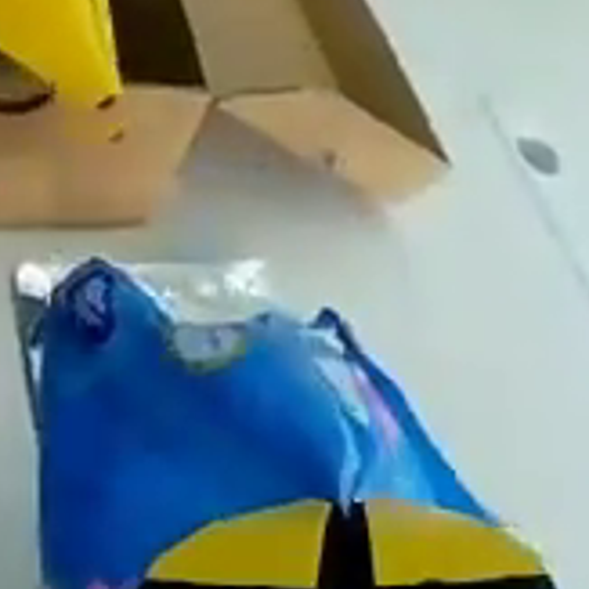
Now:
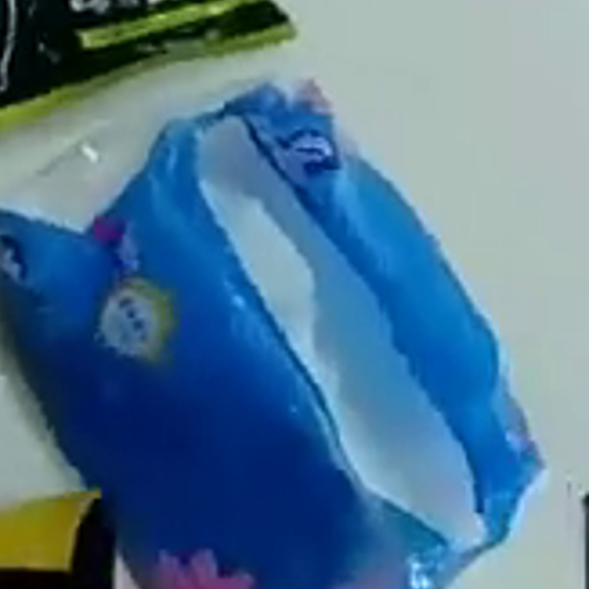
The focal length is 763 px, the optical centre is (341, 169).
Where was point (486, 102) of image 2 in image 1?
out of view
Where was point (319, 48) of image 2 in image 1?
hidden
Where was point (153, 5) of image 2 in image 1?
hidden
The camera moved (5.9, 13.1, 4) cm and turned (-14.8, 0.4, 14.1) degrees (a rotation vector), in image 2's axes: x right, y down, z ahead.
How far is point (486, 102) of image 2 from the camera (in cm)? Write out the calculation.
Match in image 1: out of view, so can't triangulate
Estimated depth ≈ 29.0 cm
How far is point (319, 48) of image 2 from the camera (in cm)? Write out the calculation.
Match in image 1: hidden, so can't triangulate
Estimated depth ≈ 27.7 cm
